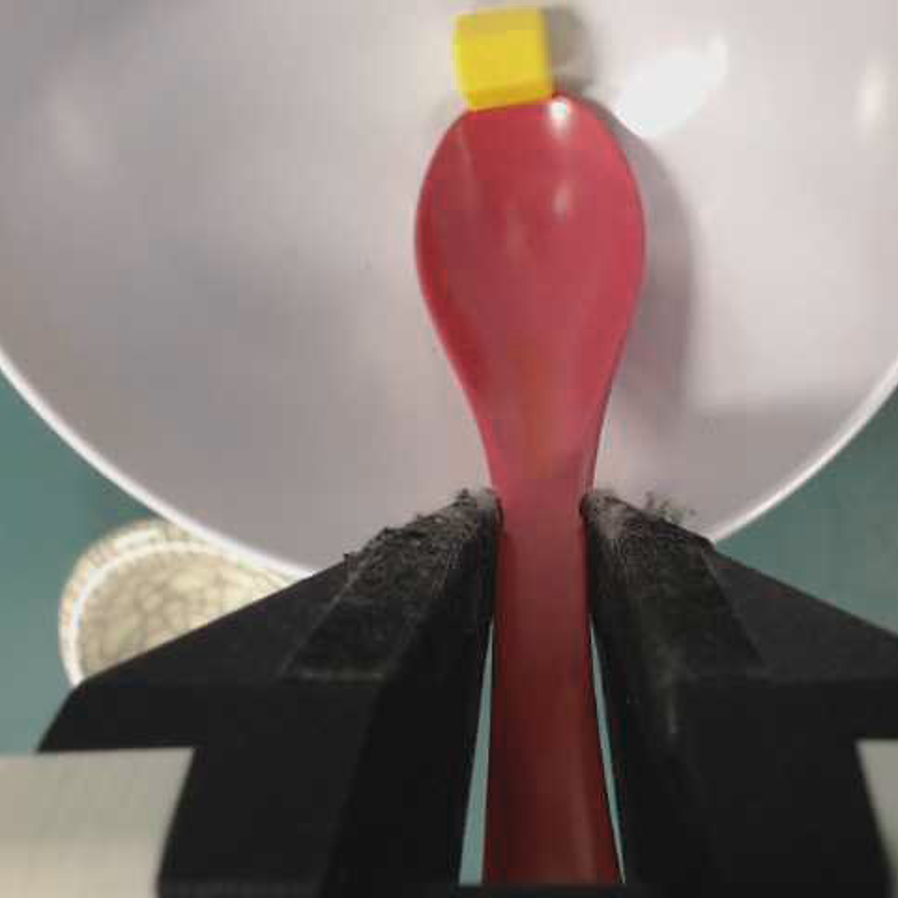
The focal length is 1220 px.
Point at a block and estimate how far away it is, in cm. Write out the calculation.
Pixel: (502, 55)
Opposite edges: (457, 63), (546, 51)
Size in pixels = sqrt((546 - 457)^2 + (63 - 51)^2) = 90 px
Real size ≈ 1.4 cm
Distance = focal length * real size / size in pixels = 1220 * 1.4 / 90 = 19.0 cm
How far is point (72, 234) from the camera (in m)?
0.184
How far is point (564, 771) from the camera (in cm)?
14.5
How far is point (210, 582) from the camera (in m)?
0.248
